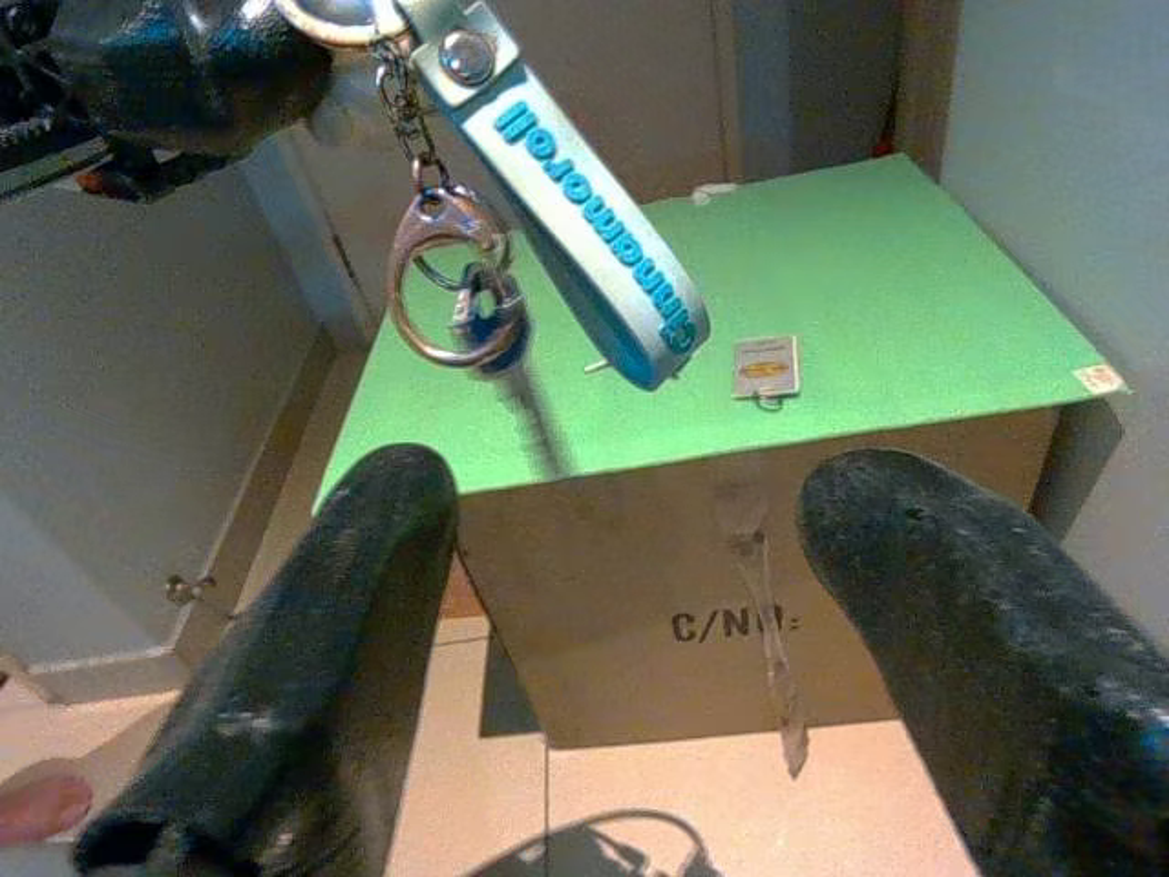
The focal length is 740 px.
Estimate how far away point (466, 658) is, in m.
1.013
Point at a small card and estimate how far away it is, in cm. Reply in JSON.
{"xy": [764, 360], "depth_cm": 59.5}
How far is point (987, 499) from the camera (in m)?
0.079
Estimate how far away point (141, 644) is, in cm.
108.3
